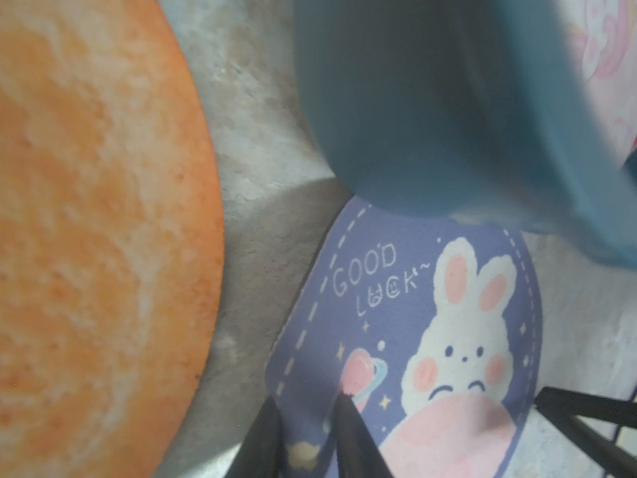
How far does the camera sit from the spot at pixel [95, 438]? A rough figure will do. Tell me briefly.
Its depth is about 7 cm.
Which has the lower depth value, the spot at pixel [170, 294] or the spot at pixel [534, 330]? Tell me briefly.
The spot at pixel [170, 294] is closer.
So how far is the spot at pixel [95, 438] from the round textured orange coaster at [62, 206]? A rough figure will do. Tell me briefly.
Around 6 cm.
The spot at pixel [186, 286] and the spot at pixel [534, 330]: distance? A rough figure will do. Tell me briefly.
Looks like 18 cm.
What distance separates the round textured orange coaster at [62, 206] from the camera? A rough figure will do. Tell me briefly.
Roughly 6 cm from the viewpoint.
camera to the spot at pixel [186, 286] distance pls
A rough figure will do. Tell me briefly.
It's about 7 cm away.
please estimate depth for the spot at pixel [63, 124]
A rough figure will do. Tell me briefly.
6 cm or so.
